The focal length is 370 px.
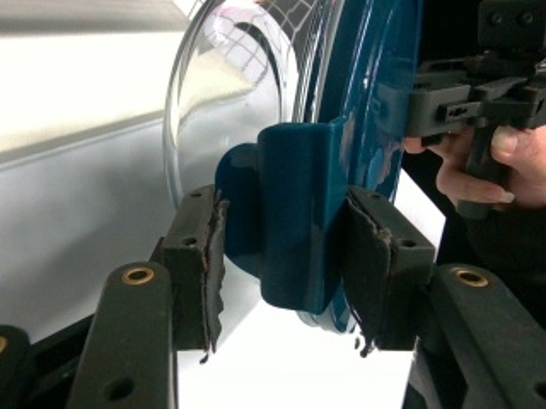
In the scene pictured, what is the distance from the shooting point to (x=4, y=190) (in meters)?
0.18

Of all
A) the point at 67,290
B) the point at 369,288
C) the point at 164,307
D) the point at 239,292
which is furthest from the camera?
the point at 239,292

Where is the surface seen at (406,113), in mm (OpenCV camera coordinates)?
(68, -47, 193)

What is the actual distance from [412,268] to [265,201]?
0.04 m

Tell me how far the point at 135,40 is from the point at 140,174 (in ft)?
0.43

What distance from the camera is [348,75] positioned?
0.10 metres

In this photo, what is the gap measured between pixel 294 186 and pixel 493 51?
0.24m

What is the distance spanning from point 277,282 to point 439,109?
5.86 inches

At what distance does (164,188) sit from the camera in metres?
0.24

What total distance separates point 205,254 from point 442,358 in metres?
0.05

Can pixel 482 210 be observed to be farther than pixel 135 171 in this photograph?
Yes

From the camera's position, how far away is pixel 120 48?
10.89 inches

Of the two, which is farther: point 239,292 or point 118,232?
point 239,292

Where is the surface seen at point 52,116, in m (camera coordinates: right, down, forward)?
(-0.127, -0.051, 0.204)

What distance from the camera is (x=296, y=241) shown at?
0.10m

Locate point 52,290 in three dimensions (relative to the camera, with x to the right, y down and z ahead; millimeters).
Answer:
(-103, 40, 166)

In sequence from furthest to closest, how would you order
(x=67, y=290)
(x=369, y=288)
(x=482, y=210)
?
1. (x=482, y=210)
2. (x=67, y=290)
3. (x=369, y=288)

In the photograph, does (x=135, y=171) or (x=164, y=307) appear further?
(x=135, y=171)

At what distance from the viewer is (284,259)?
0.10 metres

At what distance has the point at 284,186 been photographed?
92mm

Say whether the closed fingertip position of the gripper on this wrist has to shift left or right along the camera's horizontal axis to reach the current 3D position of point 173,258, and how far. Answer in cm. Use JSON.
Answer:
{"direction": "left", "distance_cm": 2.2}

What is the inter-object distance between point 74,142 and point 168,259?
18.1 centimetres

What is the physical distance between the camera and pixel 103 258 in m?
0.19

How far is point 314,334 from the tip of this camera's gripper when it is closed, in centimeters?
16.2

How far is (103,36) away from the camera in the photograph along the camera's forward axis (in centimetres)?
27.2

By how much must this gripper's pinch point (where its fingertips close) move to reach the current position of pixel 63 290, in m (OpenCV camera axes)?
(-0.101, 0.033, 0.055)

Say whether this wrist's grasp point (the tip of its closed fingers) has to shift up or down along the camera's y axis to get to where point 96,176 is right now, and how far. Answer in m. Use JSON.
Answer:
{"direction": "up", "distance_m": 0.025}
